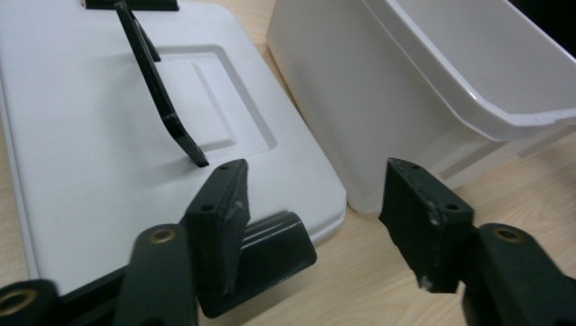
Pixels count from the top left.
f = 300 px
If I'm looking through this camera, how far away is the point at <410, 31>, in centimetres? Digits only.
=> 14.6
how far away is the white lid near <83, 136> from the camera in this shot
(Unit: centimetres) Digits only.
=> 16.6
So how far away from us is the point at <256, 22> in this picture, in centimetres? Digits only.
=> 32.3
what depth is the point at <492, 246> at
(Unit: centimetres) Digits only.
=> 6.3
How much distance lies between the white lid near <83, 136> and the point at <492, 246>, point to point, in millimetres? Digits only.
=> 193
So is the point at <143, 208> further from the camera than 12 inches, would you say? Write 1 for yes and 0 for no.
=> 0
